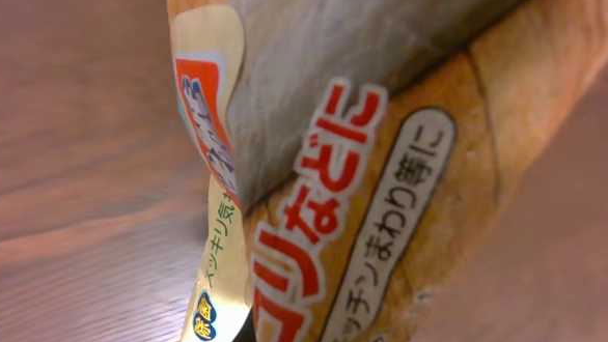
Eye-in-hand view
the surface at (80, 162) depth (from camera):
20.2cm.
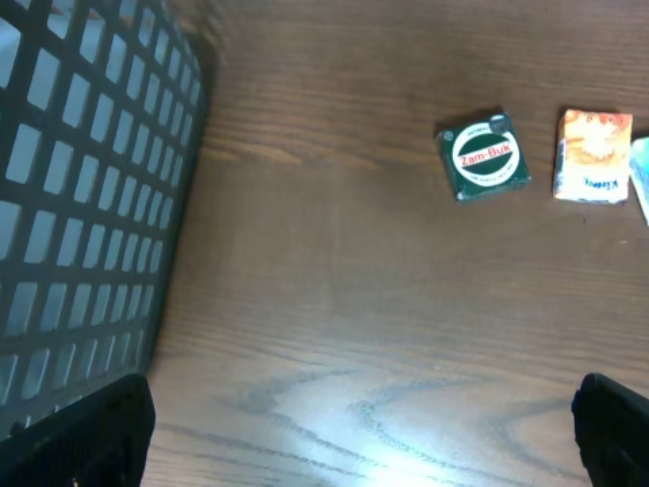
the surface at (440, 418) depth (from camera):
36.5cm.
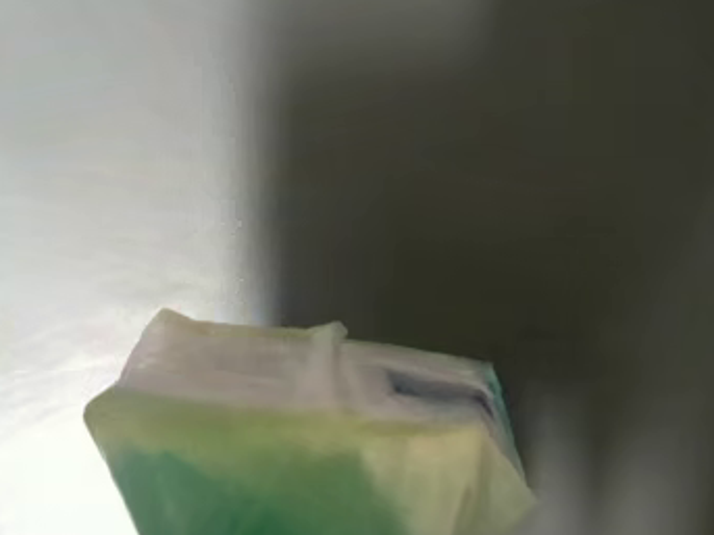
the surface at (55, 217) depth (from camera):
12.1cm.
